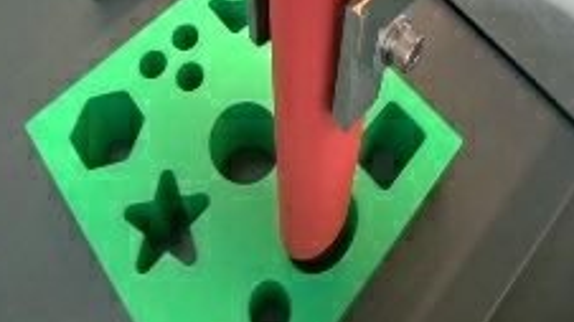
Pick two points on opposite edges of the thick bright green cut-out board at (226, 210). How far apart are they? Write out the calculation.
True size ≈ 23.7 cm
Edge pixels: (66, 93), (351, 302)
Size in the image = √((351 - 66)² + (302 - 93)²) = 353 px
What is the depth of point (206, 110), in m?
0.299
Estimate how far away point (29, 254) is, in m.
0.303
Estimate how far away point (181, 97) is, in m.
0.303
